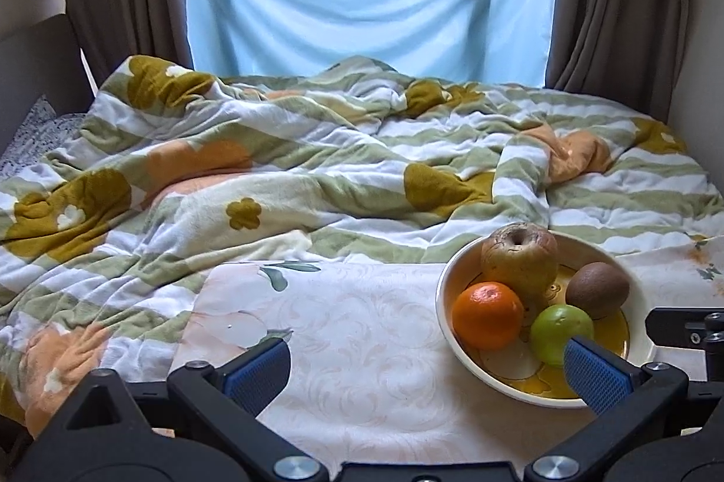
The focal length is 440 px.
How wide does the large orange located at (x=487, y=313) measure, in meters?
Looks like 0.055 m.

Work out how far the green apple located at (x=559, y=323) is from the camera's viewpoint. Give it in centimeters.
Looks like 32.5 cm.

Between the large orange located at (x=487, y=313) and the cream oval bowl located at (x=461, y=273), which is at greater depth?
The cream oval bowl, it's more distant.

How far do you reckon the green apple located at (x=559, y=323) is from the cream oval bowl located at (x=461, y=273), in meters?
I'd say 0.109 m.

